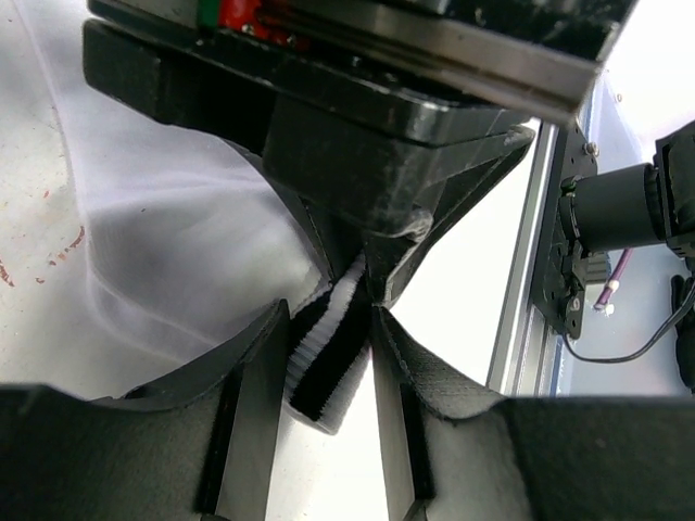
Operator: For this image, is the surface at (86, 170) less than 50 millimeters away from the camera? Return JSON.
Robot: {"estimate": false}
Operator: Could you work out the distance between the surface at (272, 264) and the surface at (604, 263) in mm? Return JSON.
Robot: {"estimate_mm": 359}
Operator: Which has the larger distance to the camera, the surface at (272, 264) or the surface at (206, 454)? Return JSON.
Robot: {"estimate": "surface at (272, 264)"}
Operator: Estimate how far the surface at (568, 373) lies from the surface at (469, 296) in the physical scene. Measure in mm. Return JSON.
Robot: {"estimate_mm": 133}
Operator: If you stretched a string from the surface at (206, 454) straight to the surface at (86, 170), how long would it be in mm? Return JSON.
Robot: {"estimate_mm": 99}
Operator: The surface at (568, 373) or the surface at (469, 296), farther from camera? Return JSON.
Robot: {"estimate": "surface at (568, 373)"}
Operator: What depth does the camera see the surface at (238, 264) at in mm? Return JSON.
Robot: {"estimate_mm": 153}
